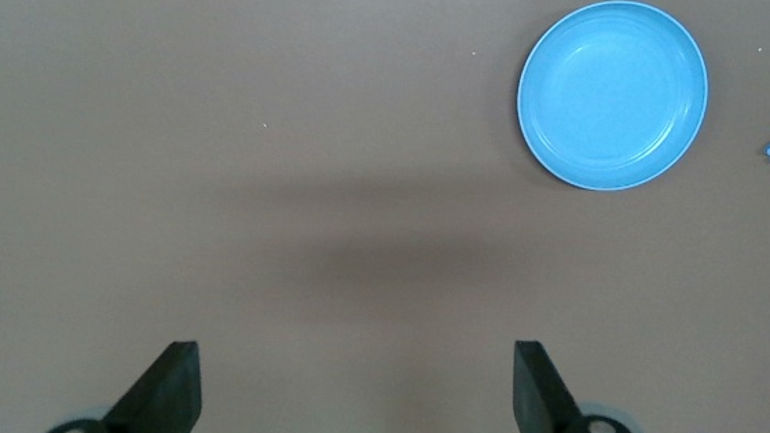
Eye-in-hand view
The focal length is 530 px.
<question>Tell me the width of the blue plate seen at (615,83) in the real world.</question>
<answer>About 19.4 centimeters</answer>
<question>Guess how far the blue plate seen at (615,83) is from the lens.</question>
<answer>About 56.6 centimeters</answer>
